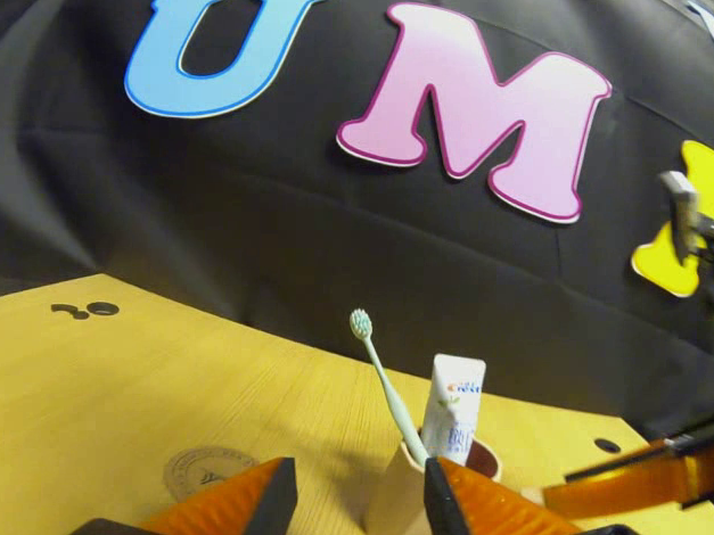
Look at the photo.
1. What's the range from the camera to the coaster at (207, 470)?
~24.4 cm.
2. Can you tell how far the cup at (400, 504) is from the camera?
~19.2 cm.
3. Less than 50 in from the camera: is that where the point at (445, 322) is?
Yes.
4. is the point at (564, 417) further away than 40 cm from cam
Yes.
